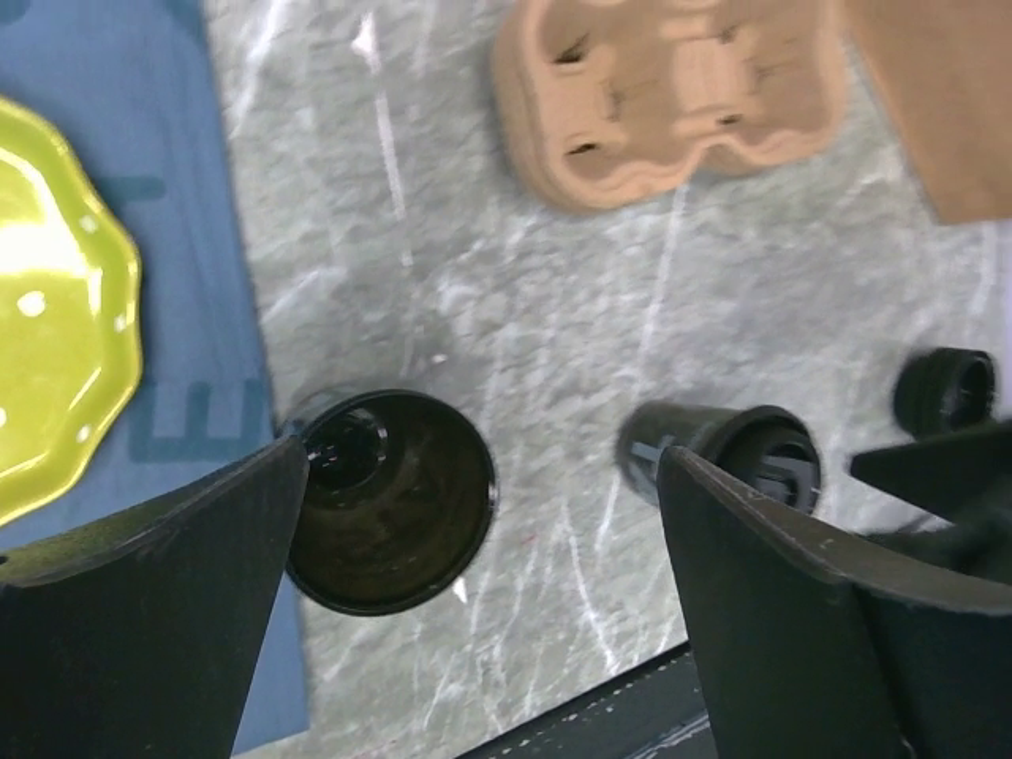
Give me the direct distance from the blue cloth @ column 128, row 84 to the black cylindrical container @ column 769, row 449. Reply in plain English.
Just about 34.1 cm.
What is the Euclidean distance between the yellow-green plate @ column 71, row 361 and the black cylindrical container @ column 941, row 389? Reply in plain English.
Somewhere around 59.1 cm.
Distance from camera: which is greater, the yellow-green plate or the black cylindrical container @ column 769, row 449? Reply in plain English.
Probably the black cylindrical container.
